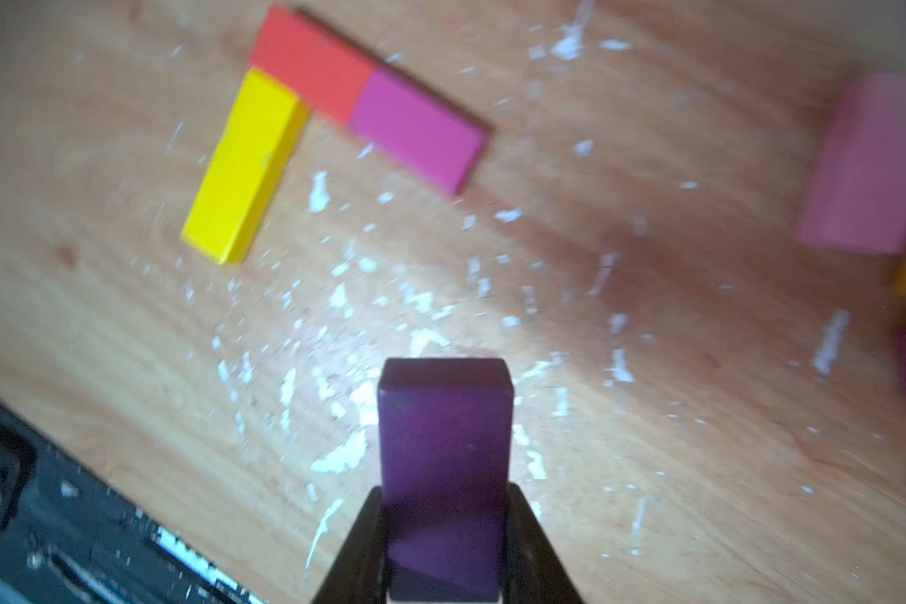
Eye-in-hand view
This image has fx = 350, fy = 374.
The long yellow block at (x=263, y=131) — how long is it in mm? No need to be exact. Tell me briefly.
About 92 mm, I think.

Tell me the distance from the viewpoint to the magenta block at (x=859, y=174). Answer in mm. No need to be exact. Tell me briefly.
139 mm or so.

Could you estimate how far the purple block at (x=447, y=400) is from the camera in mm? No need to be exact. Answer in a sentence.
It's about 76 mm away.

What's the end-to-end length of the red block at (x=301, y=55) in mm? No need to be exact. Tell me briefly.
Roughly 60 mm at its longest.

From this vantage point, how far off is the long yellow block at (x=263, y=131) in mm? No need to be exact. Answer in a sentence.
The depth is 181 mm.

